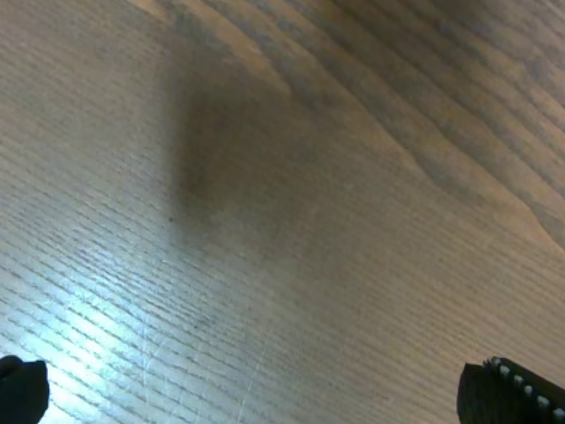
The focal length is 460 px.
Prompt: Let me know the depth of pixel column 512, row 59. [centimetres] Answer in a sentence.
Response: Pixel column 512, row 59 lies at roughly 22.2 centimetres from the camera.

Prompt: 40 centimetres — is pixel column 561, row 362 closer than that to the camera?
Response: yes

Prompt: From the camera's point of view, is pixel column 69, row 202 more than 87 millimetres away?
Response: yes

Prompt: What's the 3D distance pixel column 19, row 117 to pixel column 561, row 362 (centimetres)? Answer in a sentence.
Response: Taking depth into account, pixel column 19, row 117 and pixel column 561, row 362 are 28.4 centimetres apart.

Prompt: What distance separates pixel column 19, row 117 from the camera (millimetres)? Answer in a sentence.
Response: The range from the camera to pixel column 19, row 117 is 189 millimetres.

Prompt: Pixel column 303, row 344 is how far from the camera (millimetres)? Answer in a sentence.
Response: The z-distance from the camera to pixel column 303, row 344 is 215 millimetres.

